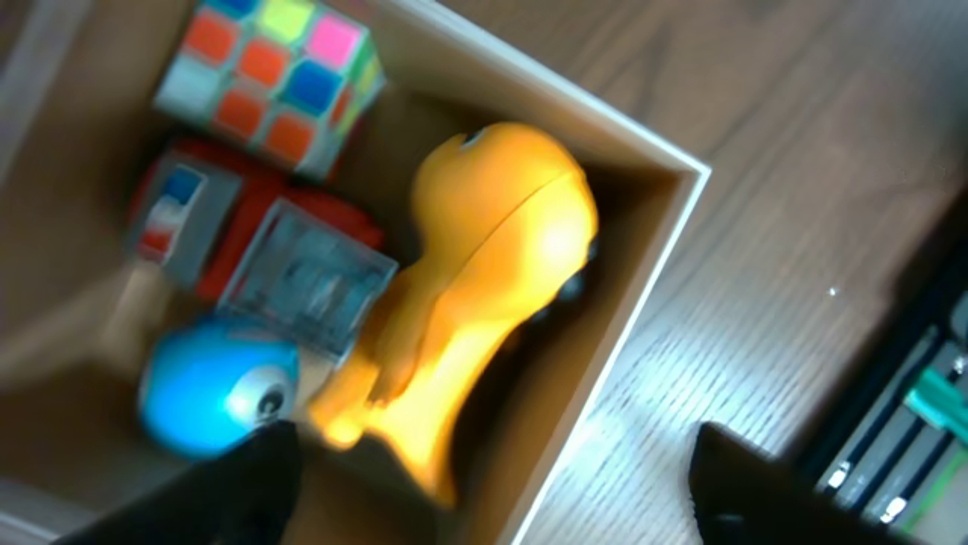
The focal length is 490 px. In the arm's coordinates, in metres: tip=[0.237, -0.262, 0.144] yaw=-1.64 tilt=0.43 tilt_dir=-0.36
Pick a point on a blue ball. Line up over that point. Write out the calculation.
Blue ball: at (220, 379)
Spot straight below the gripper: (457, 360)
Offset right in the image ≈ -0.087 m
Offset up in the image ≈ -0.011 m
Image right, in the arm's axes = (cos(yaw), sin(yaw)) = (cos(-1.64), sin(-1.64)) = (-0.069, -0.998)
Image up, in the arm's axes = (-sin(yaw), cos(yaw)) = (0.998, -0.069)
Move = offset right × image right + offset up × image up = -0.087 × (-0.069, -0.998) + (-0.011) × (0.998, -0.069) = (-0.005, 0.088) m
New position = tip + move = (0.237, -0.262) + (-0.005, 0.088) = (0.232, -0.174) m
Length of the move = √((-0.005)² + 0.088²) = 0.088 m
Already lined up (within 0.02 m)? 0.088 ≥ 0.02, so no
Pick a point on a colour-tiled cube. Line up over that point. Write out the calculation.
Colour-tiled cube: at (274, 80)
Spot straight below the gripper: (457, 360)
Offset right in the image ≈ -0.065 m
Offset up in the image ≈ 0.097 m
Image right, in the arm's axes = (cos(yaw), sin(yaw)) = (cos(-1.64), sin(-1.64)) = (-0.069, -0.998)
Image up, in the arm's axes = (-sin(yaw), cos(yaw)) = (0.998, -0.069)
Move = offset right × image right + offset up × image up = -0.065 × (-0.069, -0.998) + 0.097 × (0.998, -0.069) = (0.101, 0.058) m
New position = tip + move = (0.237, -0.262) + (0.101, 0.058) = (0.338, -0.204) m
Length of the move = √(0.101² + 0.058²) = 0.116 m
Already lined up (within 0.02 m)? 0.116 ≥ 0.02, so no
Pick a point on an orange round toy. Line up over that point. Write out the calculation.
Orange round toy: at (505, 214)
Spot straight below the gripper: (457, 360)
Offset right in the image ≈ 0.014 m
Offset up in the image ≈ 0.049 m
Image right, in the arm's axes = (cos(yaw), sin(yaw)) = (cos(-1.64), sin(-1.64)) = (-0.069, -0.998)
Image up, in the arm's axes = (-sin(yaw), cos(yaw)) = (0.998, -0.069)
Move = offset right × image right + offset up × image up = 0.014 × (-0.069, -0.998) + 0.049 × (0.998, -0.069) = (0.048, -0.017) m
New position = tip + move = (0.237, -0.262) + (0.048, -0.017) = (0.285, -0.279) m
Length of the move = √(0.048² + (-0.017)²) = 0.051 m
Already lined up (within 0.02 m)? 0.051 ≥ 0.02, so no
